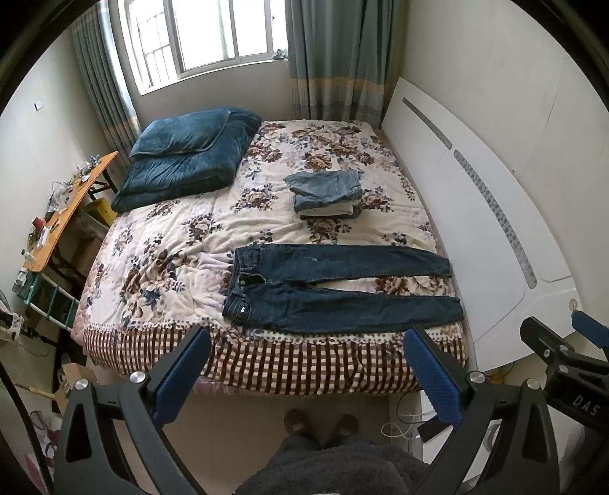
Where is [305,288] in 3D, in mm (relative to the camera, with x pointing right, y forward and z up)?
(-2, 820, -102)

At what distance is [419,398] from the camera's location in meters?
0.656

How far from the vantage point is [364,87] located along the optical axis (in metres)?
1.426

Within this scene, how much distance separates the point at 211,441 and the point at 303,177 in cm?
139.6

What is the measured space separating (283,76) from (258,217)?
1294mm

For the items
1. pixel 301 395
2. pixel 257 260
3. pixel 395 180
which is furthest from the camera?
pixel 395 180

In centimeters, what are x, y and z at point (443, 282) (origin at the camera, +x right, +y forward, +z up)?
(56.3, 84.3, -9.6)

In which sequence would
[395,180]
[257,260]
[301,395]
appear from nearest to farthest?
[301,395] → [257,260] → [395,180]

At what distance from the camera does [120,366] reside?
0.654 m

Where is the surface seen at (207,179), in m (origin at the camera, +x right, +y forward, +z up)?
(-0.520, 1.112, 0.421)

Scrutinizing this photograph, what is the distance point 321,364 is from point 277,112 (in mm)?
1879

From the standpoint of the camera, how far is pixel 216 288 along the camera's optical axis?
83.5 centimetres

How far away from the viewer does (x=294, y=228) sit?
3.247 ft

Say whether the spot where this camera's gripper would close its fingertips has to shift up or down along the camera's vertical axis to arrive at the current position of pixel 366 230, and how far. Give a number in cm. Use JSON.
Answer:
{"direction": "up", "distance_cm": 15.9}

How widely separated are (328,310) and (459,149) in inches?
35.88

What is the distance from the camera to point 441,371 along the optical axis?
0.270 ft

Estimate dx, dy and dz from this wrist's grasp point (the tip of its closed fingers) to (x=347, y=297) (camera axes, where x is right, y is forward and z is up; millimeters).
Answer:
(141, 662, -96)

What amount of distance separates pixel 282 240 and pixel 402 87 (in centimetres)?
141.0

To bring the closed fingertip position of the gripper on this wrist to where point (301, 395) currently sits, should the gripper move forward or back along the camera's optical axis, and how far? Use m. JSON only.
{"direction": "forward", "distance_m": 0.504}

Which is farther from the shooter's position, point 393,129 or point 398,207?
point 393,129

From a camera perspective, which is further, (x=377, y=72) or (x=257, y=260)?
(x=377, y=72)

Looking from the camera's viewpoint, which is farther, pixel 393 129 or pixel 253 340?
pixel 393 129

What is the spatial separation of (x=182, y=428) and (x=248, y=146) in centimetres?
173.1

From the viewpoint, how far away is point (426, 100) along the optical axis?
39.67 inches

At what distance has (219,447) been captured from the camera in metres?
0.858

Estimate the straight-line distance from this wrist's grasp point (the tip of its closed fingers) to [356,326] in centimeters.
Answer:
65.8

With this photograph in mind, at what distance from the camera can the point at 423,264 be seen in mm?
877
